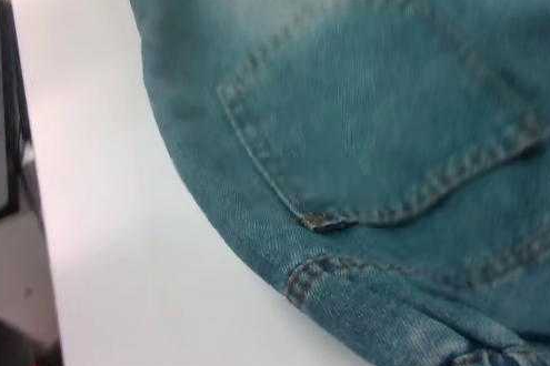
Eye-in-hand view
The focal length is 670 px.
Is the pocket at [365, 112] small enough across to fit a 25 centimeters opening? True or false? True
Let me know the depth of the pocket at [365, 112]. Around 0.313 meters
